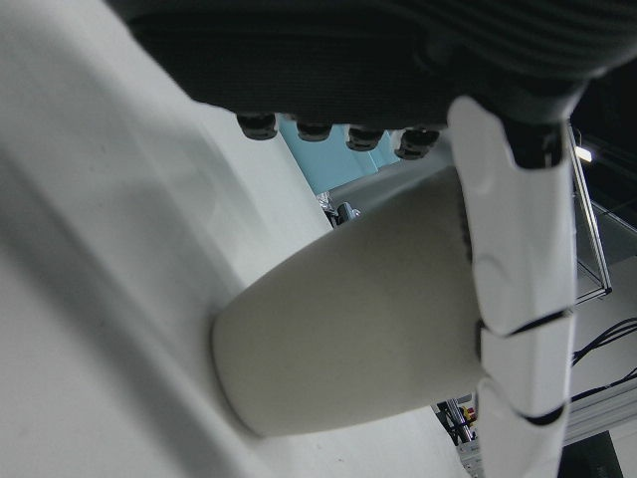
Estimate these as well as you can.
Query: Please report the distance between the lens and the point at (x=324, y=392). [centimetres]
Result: 14.2
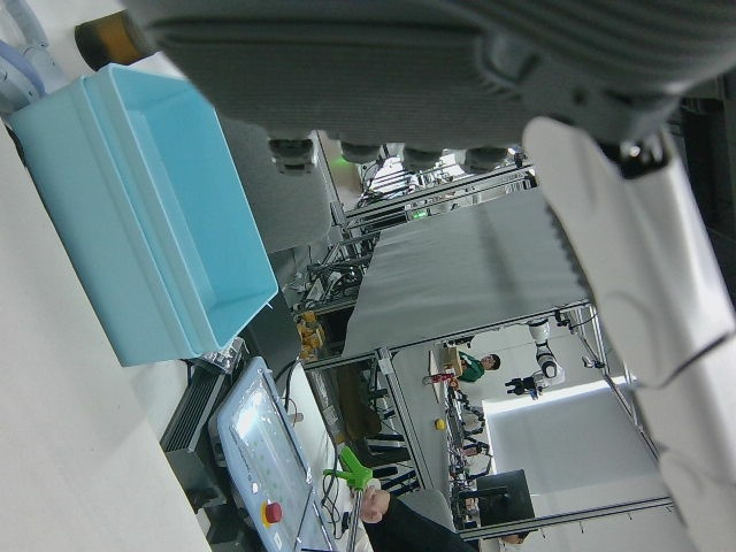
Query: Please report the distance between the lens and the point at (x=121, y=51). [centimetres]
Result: 81.6
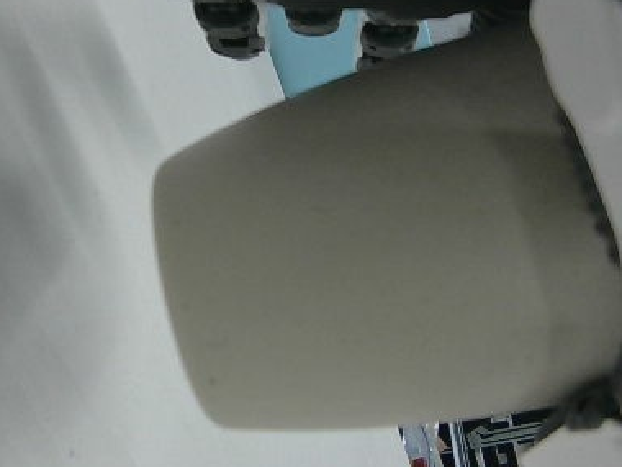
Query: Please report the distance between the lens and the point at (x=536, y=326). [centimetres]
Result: 11.0
